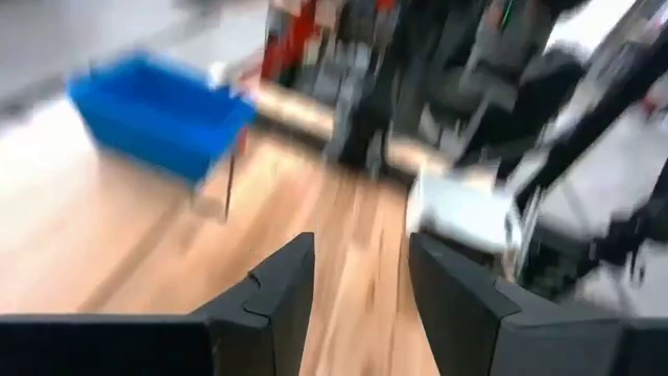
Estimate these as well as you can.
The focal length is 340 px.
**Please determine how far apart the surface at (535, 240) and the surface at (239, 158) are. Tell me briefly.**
It comes to 25.9 inches.

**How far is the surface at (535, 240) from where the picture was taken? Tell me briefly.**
That's 29.2 inches.

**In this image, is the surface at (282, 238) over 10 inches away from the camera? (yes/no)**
Yes

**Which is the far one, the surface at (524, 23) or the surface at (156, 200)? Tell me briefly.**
The surface at (156, 200) sits farther back.

